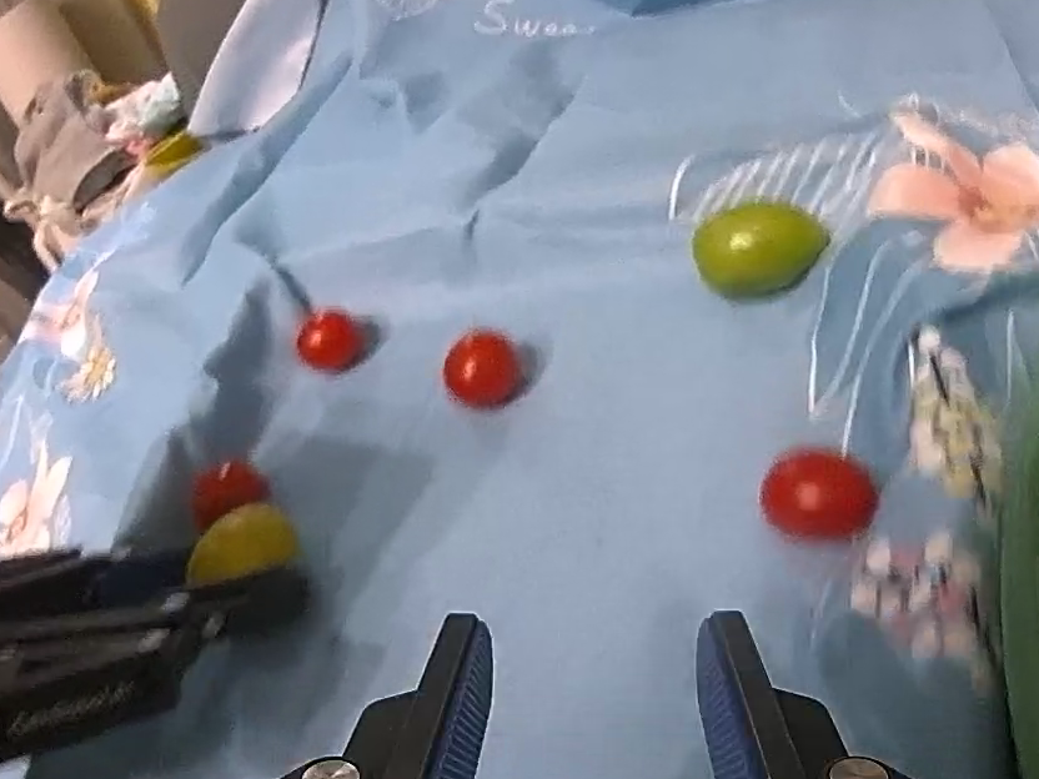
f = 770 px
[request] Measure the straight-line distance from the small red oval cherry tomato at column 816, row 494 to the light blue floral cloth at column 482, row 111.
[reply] 288 millimetres.
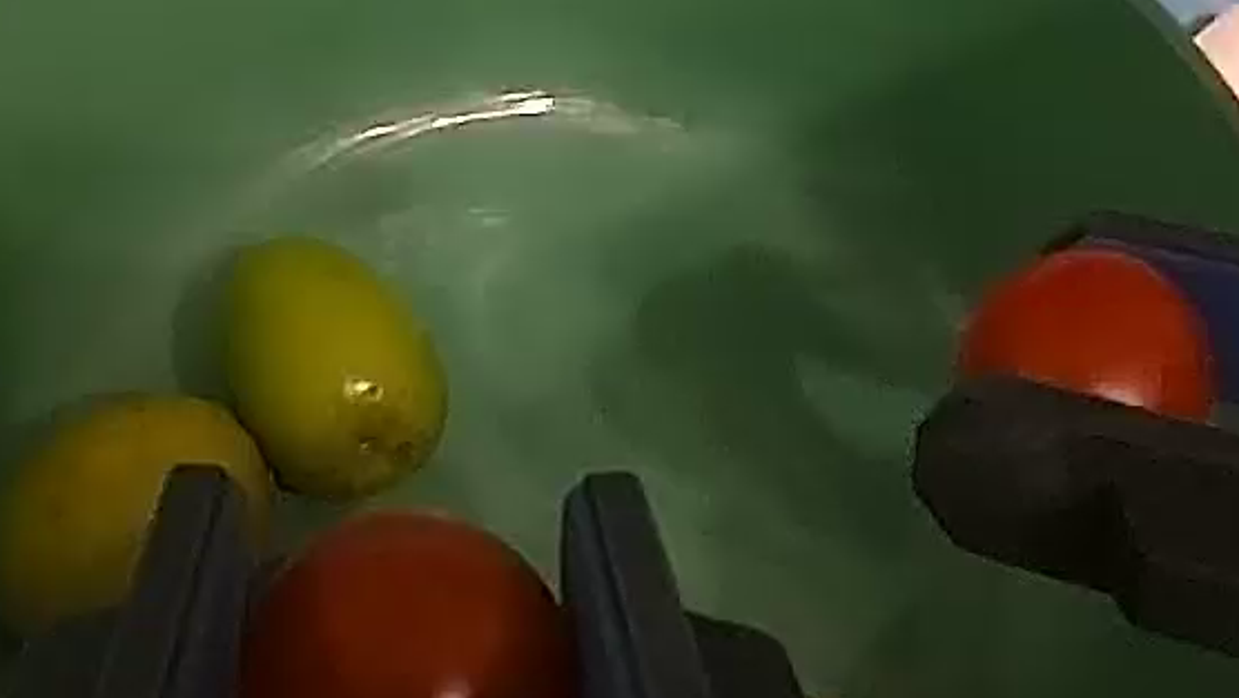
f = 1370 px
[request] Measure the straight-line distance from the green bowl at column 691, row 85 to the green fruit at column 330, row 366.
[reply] 91 millimetres.
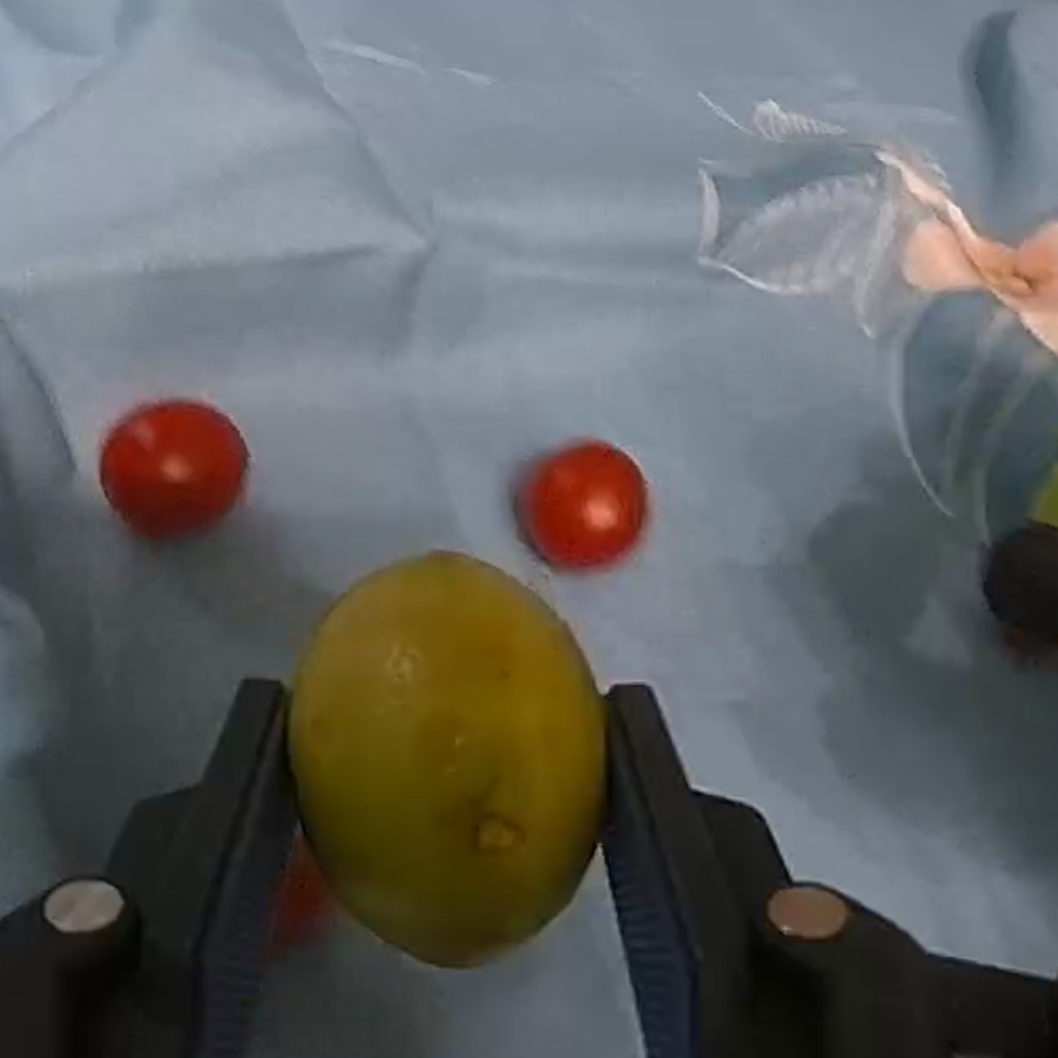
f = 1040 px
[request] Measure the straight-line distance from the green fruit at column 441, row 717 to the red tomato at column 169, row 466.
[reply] 113 millimetres.
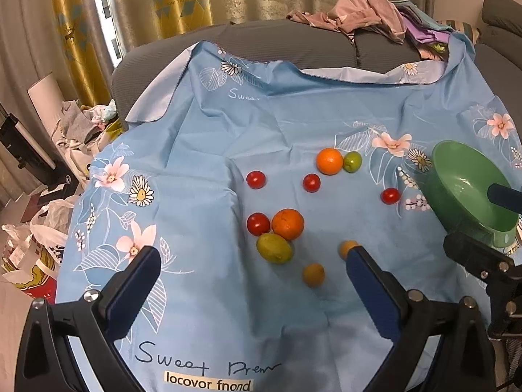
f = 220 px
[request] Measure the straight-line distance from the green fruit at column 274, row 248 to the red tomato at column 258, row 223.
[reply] 46 millimetres.
